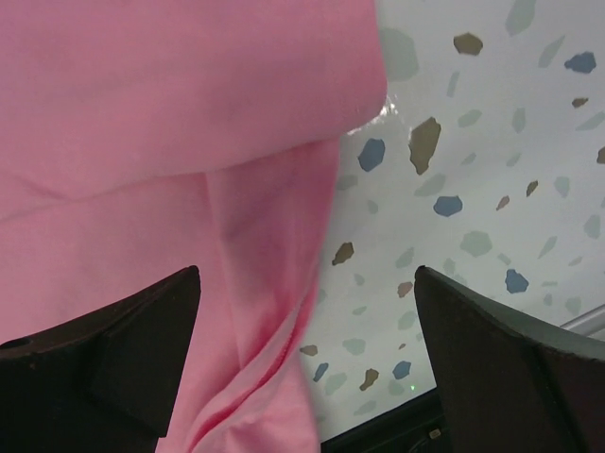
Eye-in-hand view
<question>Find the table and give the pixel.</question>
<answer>(383,326)</answer>
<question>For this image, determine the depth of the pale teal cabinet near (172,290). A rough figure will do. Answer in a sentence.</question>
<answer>I don't see the pale teal cabinet anywhere in the frame.</answer>
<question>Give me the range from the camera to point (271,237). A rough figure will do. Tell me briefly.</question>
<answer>Close to 185 millimeters.</answer>
